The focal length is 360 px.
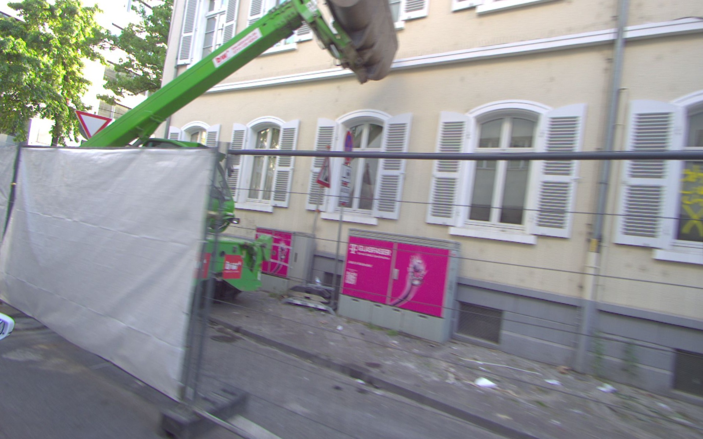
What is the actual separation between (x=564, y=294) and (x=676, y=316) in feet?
4.28

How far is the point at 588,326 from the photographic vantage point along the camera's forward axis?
17.1 feet

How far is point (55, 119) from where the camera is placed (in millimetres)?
24229

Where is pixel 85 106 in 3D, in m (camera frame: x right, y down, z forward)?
(-21.79, -9.64, 29.44)

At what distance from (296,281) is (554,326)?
482cm

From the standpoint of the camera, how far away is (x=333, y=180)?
792 cm

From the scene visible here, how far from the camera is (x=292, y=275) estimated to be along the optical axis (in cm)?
774

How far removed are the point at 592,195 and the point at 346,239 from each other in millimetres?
4406

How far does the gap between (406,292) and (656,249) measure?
3.55 m

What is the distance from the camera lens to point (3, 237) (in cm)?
413

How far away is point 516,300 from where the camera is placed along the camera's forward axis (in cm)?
579

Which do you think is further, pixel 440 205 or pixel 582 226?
pixel 440 205

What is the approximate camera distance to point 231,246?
5.95 meters

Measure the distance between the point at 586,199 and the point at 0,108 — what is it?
29.8 meters

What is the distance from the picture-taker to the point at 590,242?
536 cm

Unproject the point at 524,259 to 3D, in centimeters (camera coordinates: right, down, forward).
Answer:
(278, 48, 586)

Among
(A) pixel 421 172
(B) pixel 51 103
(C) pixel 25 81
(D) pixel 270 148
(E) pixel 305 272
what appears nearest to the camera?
(A) pixel 421 172

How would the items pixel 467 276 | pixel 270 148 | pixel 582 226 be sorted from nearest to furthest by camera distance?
pixel 582 226 → pixel 467 276 → pixel 270 148

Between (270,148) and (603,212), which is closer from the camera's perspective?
(603,212)

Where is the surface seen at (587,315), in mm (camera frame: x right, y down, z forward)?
(3399, 1210, 5252)

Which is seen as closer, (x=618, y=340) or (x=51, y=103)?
(x=618, y=340)

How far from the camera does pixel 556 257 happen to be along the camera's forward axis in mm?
5587

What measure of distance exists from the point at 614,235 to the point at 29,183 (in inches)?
296
